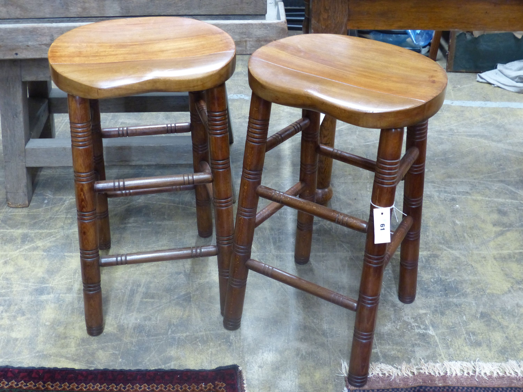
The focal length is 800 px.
[INFO] which farther the surface at column 228, row 243 vs the white auction tag at column 382, row 225: The surface at column 228, row 243
[INFO] distant one of the surface at column 37, row 282, the turned wooden leg at column 375, row 255: The surface at column 37, row 282
[INFO] camera range to the surface at column 113, row 330: 2.02 meters
[INFO] the surface at column 203, row 158 distance from viewpoint: 2.19 meters
